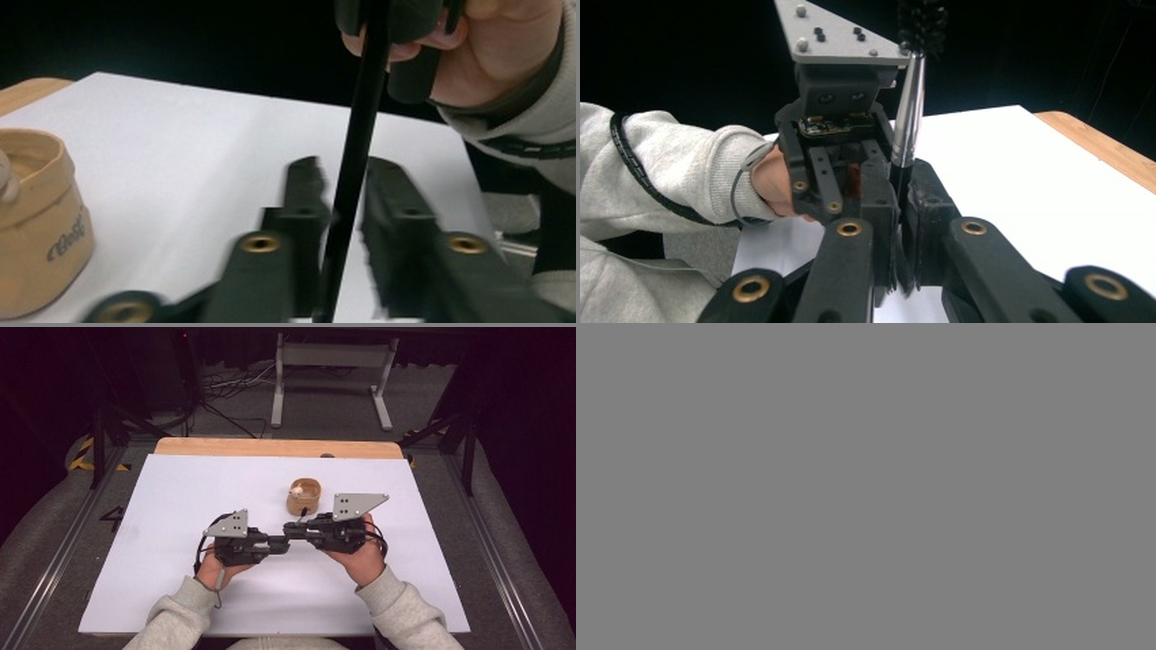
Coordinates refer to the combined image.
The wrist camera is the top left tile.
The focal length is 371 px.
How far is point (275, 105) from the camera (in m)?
0.496
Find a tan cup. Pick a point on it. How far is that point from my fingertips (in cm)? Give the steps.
Where the fingertips would meet: at (348, 210), depth ≈ 11.2 cm
Tan cup: at (19, 243), depth ≈ 18.4 cm
Ahead = object depth - fingertip depth = 18.4 - 11.2 = 7.2 cm
Right of the fingertips ≈ -15.9 cm
Down from the fingertips ≈ 1.8 cm
Total distance = √(ahead² + right² + down²) = √(7.2² + (-15.9)² + 1.8²) = 17.5 cm
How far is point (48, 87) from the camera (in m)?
0.503
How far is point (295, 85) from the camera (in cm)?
78.0
